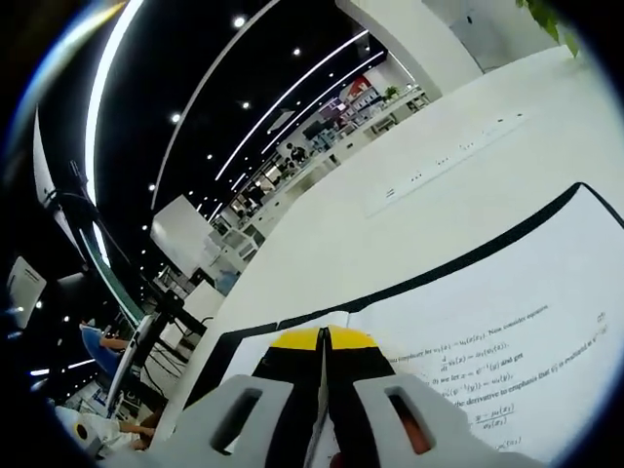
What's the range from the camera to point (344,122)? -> 383.0 centimetres
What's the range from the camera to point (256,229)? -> 299.9 centimetres
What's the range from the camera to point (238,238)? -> 300.8 centimetres
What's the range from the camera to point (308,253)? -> 30.9 centimetres
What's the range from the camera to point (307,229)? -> 41.9 centimetres
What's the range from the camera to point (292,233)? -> 49.2 centimetres
